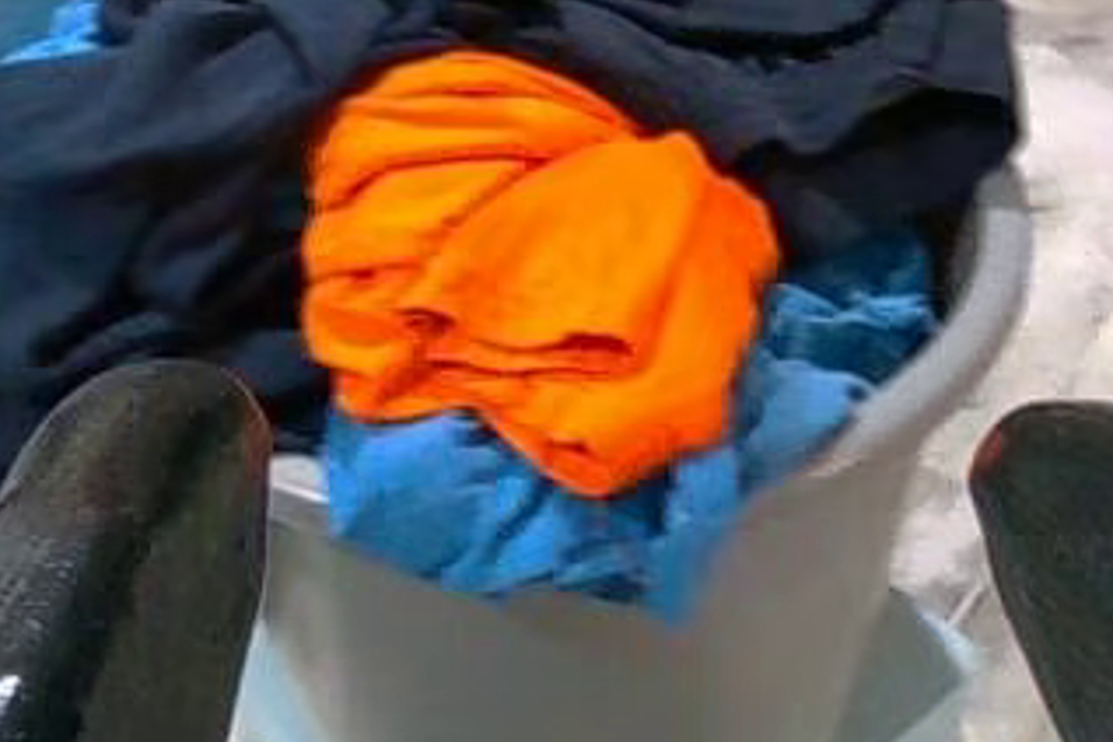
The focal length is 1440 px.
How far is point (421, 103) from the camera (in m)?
0.432
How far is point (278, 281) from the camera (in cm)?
41.7
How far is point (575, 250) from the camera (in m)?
0.395
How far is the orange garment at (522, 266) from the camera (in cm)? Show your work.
Physical size ~ 13.4 cm
Opposite edges: (314, 196), (748, 343)
Apparent size = sqrt((748 - 314)**2 + (343 - 196)**2) = 458 px
Depth = focal length * physical size / apparent size = 1440 * 13.4 / 458 = 42.1 cm
